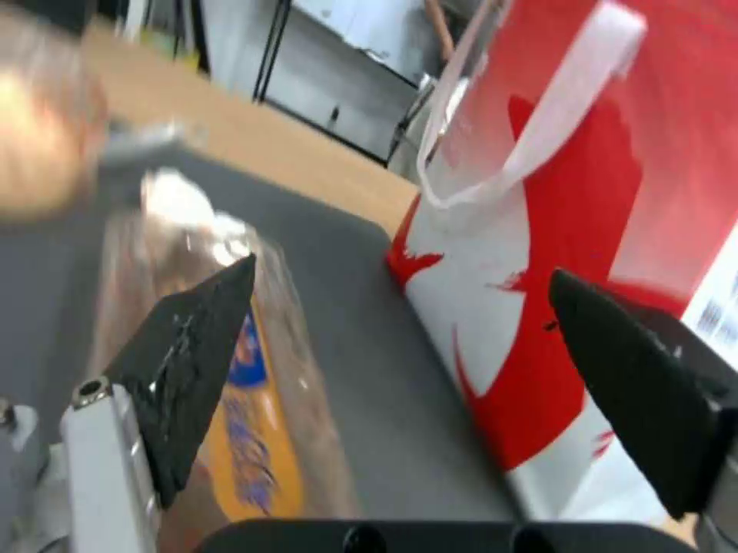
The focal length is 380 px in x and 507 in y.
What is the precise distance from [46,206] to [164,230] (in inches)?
2.45

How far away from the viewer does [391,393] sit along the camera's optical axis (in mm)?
289

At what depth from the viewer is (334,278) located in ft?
1.20

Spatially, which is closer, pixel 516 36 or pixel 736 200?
pixel 736 200

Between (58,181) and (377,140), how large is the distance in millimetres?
3302

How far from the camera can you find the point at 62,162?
21.9 centimetres

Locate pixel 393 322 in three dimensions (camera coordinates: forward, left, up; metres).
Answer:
(0.364, -0.024, -0.033)

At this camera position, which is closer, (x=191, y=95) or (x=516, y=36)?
(x=516, y=36)

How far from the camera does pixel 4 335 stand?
173 mm

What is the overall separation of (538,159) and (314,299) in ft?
0.64

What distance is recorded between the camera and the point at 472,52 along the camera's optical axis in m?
0.28

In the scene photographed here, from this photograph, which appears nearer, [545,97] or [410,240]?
[545,97]

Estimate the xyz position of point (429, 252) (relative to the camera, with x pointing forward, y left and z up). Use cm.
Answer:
(36.1, -5.9, 1.9)

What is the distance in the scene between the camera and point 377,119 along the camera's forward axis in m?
3.28

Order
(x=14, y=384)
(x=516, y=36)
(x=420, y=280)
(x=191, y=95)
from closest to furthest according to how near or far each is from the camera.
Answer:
(x=14, y=384), (x=516, y=36), (x=420, y=280), (x=191, y=95)

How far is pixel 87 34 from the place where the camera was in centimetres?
49.4

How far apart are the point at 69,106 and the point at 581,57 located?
0.30 metres

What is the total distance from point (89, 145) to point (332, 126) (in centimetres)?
303.4

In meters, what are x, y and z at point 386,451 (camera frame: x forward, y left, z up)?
(0.247, -0.012, -0.086)

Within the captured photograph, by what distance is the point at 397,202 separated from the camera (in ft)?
2.14

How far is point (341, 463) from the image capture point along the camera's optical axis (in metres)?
0.22

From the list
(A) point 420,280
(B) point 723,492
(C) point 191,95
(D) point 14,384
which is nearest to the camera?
(B) point 723,492

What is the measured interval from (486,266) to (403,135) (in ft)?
6.87
